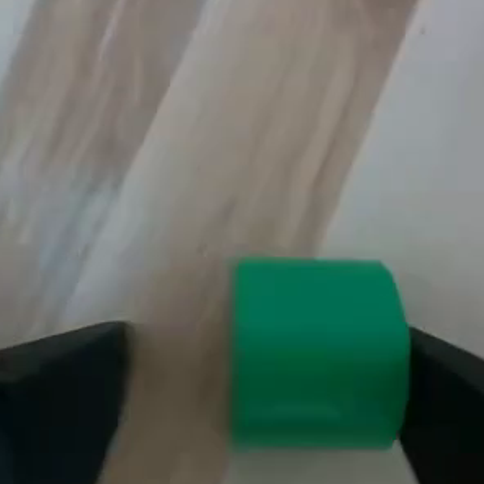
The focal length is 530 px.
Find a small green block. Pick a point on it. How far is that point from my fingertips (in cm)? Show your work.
Where the fingertips would meet: at (250, 347), depth: about 11.0 cm
Small green block: at (316, 350), depth: about 9.0 cm
Forward = object depth - fingertip depth = 9.0 - 11.0 = -2.0 cm
Right of the fingertips: about 0.9 cm
Down from the fingertips: about -0.3 cm
Straight-line distance = sqrt(forward^2 + right^2 + down^2) = sqrt((-2.0)^2 + 0.9^2 + (-0.3)^2) = 2.2 cm
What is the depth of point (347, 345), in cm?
9.0
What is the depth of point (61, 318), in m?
0.111
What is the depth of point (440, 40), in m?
0.120
